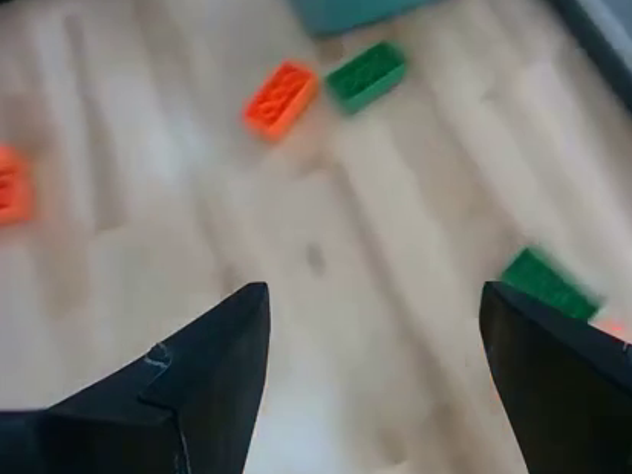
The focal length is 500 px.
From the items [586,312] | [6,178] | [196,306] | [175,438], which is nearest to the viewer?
[175,438]

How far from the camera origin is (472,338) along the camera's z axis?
0.35 m

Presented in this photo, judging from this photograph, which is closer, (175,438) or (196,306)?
(175,438)

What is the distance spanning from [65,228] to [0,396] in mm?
132

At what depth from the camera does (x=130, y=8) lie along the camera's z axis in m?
0.48

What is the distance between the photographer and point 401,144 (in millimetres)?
405

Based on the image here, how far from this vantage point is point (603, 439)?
6.6 centimetres

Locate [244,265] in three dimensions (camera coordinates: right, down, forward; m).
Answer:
(-0.055, 0.021, 0.387)

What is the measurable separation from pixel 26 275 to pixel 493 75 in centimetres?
41.7

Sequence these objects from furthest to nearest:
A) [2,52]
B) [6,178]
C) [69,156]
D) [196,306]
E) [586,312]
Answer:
[2,52] > [69,156] > [6,178] > [196,306] > [586,312]

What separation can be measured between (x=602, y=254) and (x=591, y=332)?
0.33 metres

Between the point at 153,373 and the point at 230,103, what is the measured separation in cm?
39.7

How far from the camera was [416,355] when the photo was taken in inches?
13.84

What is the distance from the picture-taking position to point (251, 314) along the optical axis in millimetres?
88

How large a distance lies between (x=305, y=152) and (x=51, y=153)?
0.728 feet

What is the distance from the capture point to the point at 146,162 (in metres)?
0.43

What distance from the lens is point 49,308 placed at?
393 millimetres

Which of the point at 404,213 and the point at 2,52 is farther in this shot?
the point at 2,52

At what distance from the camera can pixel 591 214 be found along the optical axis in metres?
0.37

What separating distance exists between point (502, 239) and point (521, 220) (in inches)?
0.83

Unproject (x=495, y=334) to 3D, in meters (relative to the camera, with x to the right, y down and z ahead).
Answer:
(0.036, 0.019, 0.098)

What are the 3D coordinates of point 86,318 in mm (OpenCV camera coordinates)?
(-174, 62, 388)

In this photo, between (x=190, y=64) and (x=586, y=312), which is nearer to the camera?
(x=586, y=312)
